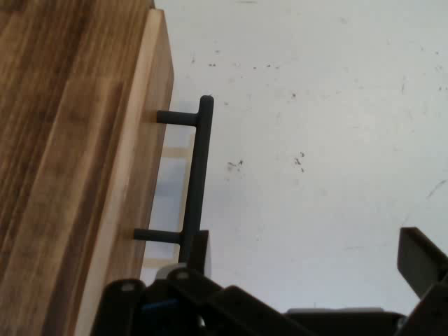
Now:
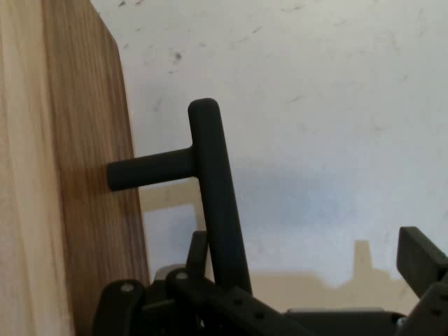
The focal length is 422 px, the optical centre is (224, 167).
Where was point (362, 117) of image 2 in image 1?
[388, 143]
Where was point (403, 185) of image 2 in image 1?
[405, 178]
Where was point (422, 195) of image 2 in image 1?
[415, 185]
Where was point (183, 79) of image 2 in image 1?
[295, 105]
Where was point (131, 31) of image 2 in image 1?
[272, 78]
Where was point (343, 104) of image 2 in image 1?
[379, 135]
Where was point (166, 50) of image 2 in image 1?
[289, 90]
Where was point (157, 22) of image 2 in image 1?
[286, 77]
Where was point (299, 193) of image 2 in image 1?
[349, 170]
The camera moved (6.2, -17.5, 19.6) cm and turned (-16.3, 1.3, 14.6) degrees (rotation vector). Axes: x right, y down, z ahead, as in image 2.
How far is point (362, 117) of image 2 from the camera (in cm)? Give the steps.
In image 1: (388, 143)
Lens distortion: small
With the camera's turn undone = (388, 143) rotated by (16.3, -1.3, -14.6) degrees = (361, -24)
Shift in y = -24 − 117 = -141 px
Pixels from centre = -24 − 167 = -191 px
Depth = (focal length × move down − pixels from centre × move ahead) ÷ shift = (422 × (-17.5) − (-191) × 19.6) ÷ (-141) = (-7385 − (-3743.6)) ÷ (-141) = -3641.4 ÷ (-141) = 25.8 cm
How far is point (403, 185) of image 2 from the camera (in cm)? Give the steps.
In image 1: (405, 178)
Lens distortion: small
With the camera's turn undone = (405, 178) rotated by (16.3, -1.3, -14.6) degrees = (384, 10)
Shift in y = 10 − 185 = -175 px
Pixels from centre = 10 − 167 = -157 px
Depth = (focal length × move down − pixels from centre × move ahead) ÷ shift = (422 × (-17.5) − (-157) × 19.6) ÷ (-175) = (-7385 − (-3077.2)) ÷ (-175) = -4307.8 ÷ (-175) = 24.6 cm
